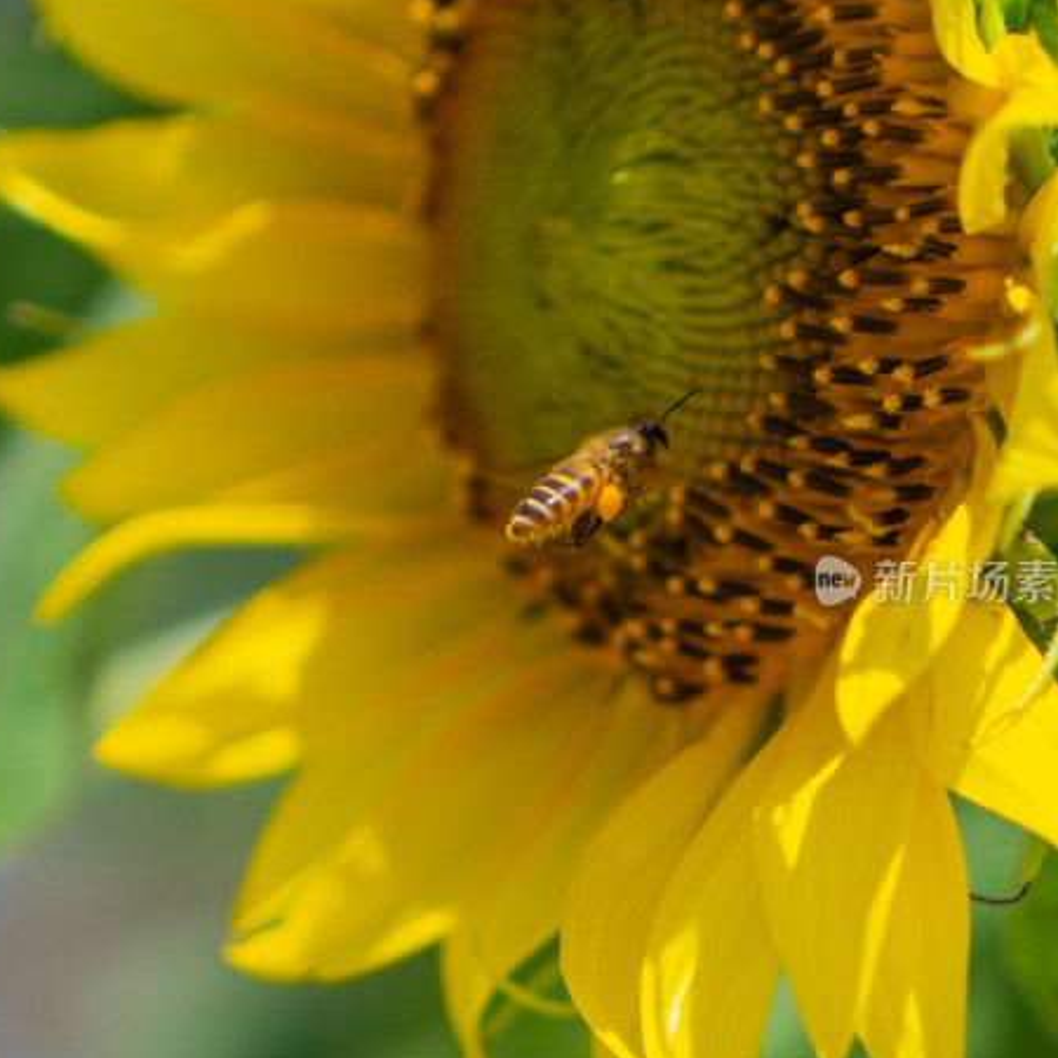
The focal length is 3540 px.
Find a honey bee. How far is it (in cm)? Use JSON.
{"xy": [593, 483], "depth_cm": 26.3}
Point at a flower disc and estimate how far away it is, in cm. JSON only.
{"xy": [699, 222], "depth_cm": 26.6}
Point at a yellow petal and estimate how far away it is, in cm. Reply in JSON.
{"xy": [179, 172], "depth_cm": 30.6}
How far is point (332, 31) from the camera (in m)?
0.306
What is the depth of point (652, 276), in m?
0.268
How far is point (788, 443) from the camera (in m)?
0.267
